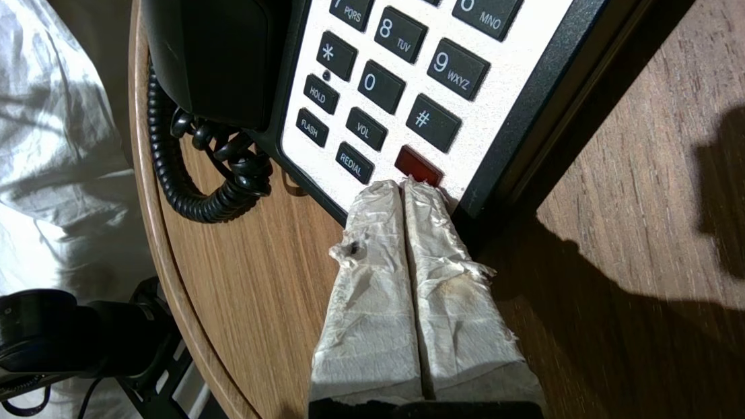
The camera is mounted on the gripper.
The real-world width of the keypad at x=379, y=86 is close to 1.0 cm.
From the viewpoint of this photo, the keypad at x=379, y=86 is 12.4 cm away.
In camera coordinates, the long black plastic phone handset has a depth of 13.4 cm.
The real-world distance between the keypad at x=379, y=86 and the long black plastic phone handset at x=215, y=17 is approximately 5.8 cm.
